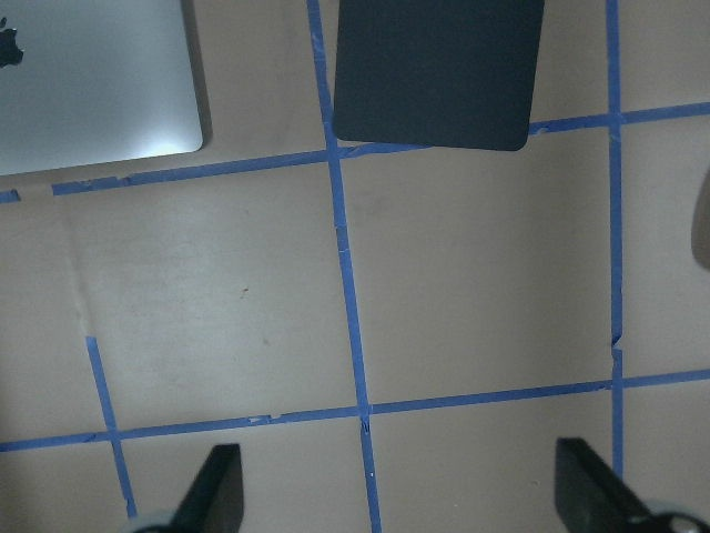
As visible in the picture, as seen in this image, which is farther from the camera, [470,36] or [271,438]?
[271,438]

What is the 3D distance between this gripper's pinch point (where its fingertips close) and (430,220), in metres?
0.32

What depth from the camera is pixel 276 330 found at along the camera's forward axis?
1.573 ft

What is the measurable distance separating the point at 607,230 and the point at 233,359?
0.36m

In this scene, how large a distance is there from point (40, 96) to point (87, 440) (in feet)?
1.06

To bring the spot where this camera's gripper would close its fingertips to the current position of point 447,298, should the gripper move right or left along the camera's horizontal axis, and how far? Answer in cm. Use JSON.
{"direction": "right", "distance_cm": 7.0}

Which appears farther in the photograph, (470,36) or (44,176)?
(44,176)

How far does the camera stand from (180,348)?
0.49m

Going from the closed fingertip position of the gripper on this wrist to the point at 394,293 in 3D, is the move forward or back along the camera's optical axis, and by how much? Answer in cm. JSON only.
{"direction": "forward", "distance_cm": 30.9}

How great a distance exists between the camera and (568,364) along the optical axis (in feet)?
1.57

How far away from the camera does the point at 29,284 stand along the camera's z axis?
0.48 meters

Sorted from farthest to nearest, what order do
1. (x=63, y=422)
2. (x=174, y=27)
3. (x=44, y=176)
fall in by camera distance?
1. (x=63, y=422)
2. (x=44, y=176)
3. (x=174, y=27)

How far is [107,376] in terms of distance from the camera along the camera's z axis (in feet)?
1.62

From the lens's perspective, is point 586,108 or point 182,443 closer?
point 586,108

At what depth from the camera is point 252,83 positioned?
435mm

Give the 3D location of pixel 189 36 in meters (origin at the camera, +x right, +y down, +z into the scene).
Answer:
(-0.138, -0.190, 0.424)

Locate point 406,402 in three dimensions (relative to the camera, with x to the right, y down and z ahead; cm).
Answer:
(4.7, 12.9, 49.1)

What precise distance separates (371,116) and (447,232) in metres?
0.12

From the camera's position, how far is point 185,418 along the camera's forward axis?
1.642ft

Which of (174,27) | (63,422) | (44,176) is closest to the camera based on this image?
(174,27)

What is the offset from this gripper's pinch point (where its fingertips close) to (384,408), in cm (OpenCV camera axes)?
(1.4, 7.7, 33.2)

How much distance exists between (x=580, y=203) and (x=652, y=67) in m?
0.12

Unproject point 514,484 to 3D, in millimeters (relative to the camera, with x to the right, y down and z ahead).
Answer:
(154, 214, 506)

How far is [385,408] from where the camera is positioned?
49.2 cm

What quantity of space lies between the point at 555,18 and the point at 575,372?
309mm

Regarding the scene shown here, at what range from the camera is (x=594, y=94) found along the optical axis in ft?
1.41
